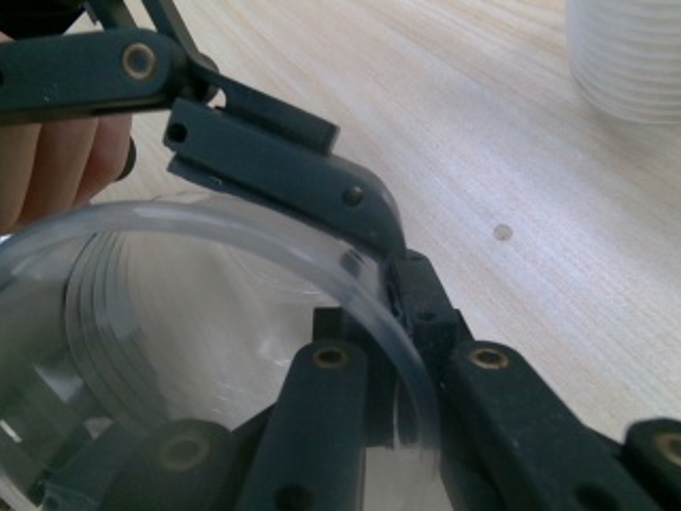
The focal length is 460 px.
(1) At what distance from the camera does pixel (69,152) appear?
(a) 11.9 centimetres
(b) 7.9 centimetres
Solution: a
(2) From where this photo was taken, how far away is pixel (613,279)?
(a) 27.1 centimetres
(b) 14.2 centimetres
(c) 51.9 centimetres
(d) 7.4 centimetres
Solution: b
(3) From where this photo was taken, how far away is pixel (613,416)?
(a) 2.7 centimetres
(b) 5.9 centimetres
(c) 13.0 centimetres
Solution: c
